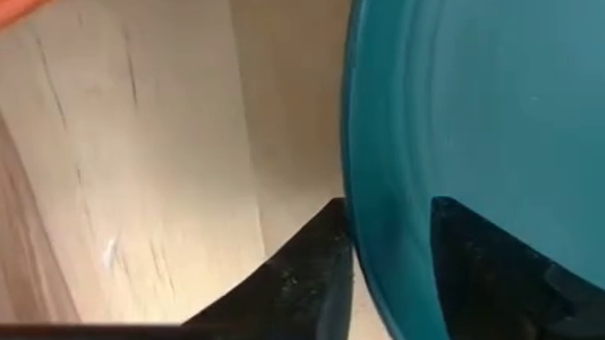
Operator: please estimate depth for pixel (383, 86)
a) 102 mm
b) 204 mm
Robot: a
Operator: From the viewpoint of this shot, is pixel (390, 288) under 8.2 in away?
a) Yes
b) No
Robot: a
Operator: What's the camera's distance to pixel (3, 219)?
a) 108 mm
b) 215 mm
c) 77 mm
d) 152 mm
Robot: a
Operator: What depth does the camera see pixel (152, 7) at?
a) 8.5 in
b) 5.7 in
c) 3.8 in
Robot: c
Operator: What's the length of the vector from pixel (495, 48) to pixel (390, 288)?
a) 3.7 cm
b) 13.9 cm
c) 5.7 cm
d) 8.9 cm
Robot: c
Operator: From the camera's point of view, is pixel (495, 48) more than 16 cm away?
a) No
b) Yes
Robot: a
